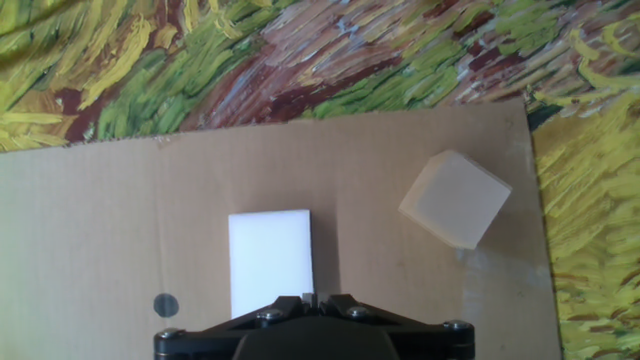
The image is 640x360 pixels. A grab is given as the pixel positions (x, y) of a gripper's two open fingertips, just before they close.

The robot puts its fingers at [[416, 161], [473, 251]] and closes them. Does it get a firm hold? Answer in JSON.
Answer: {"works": true}

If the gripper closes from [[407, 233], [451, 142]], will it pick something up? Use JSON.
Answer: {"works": true}

